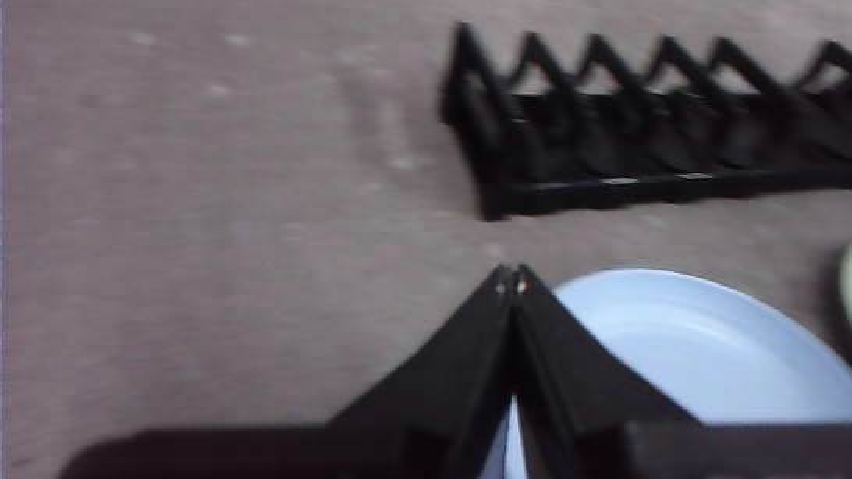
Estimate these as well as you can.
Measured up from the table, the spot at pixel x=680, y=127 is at 0.031 metres.
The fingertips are 0.194 metres off the table.
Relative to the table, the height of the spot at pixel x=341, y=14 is 0.000 metres.
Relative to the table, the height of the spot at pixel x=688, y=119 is 0.036 metres.
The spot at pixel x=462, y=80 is 0.038 metres above the table.
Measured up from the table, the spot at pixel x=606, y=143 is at 0.024 metres.
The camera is 0.292 metres above the table.
